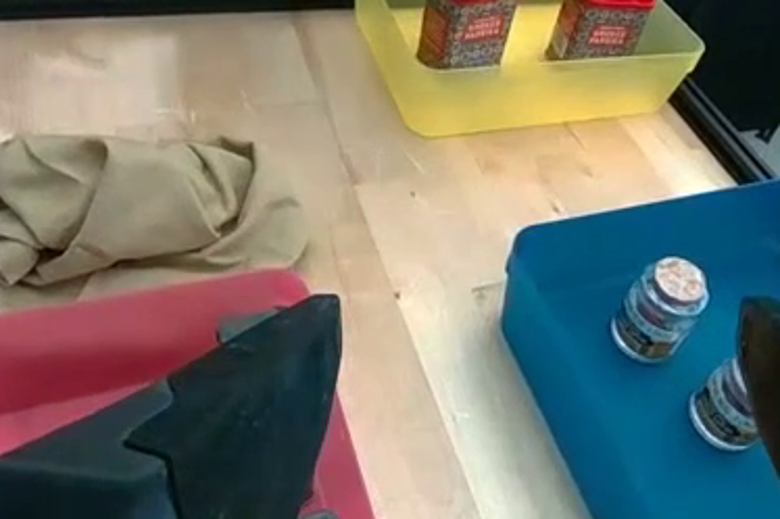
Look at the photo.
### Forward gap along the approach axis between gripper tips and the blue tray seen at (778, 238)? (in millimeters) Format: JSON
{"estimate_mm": 352}

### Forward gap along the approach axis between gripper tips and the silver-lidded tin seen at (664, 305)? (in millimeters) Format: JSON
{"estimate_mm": 232}

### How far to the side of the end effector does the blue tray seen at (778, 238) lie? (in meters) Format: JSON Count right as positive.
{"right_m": 0.211}

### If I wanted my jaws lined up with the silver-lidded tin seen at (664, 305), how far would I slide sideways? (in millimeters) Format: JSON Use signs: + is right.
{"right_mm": 94}

